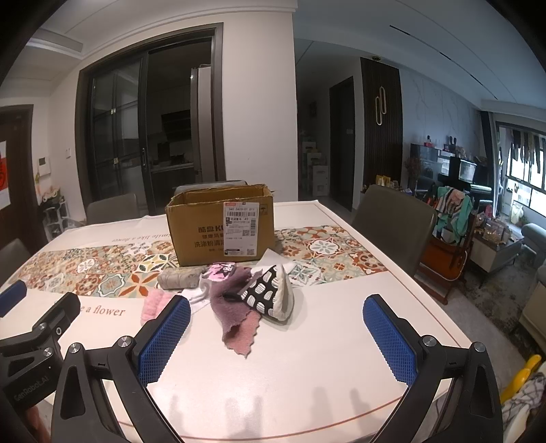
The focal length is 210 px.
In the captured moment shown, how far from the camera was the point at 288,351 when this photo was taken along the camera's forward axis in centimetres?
25.9

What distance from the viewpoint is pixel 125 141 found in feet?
4.636

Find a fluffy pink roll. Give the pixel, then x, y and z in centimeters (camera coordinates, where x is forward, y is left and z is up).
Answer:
[154, 305], at (26.6, 18.4, -10.6)

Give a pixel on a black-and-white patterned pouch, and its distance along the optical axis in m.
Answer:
(270, 293), 0.311 m

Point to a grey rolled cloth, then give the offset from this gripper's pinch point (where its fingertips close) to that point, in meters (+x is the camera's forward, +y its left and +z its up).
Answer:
(179,278), offset (0.244, 0.188, -0.048)

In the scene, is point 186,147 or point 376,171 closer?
point 376,171

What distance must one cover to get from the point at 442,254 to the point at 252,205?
57.73 inches

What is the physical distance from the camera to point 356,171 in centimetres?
272.2

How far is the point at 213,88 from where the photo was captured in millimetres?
1298

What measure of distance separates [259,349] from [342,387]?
4.95 inches

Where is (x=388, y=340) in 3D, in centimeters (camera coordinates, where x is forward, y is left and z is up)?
(7.5, -5.0, -4.7)

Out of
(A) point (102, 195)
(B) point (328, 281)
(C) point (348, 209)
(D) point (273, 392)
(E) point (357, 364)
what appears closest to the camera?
(D) point (273, 392)

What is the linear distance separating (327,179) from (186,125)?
2.753 m

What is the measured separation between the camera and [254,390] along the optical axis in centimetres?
20.4

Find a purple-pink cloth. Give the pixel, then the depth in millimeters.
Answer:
(235, 317), 305 millimeters

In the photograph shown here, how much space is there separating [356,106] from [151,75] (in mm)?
2530

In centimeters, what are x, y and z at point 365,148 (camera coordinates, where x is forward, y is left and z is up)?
(238.5, -116.2, 112.1)

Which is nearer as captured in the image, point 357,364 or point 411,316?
point 357,364

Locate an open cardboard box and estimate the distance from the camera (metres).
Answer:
(222, 230), 0.436 metres

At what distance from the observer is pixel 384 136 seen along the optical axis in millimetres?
2328

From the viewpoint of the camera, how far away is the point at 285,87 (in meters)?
1.371

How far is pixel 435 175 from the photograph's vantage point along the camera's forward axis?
8.462 feet
